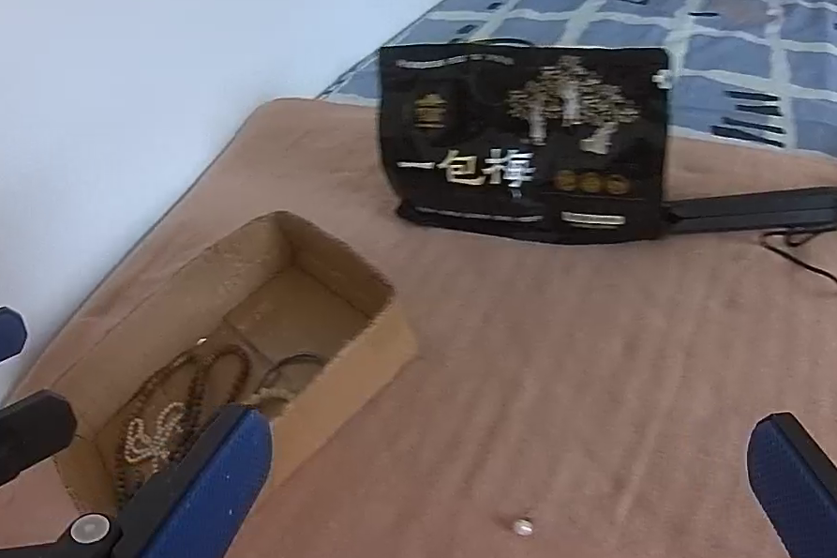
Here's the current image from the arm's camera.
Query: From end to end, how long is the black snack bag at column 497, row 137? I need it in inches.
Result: 9.1 in
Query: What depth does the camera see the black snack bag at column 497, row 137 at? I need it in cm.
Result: 45.4 cm
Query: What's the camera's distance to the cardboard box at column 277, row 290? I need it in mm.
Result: 458 mm
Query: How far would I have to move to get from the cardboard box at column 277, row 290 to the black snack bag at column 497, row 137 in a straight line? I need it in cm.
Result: 22.2 cm
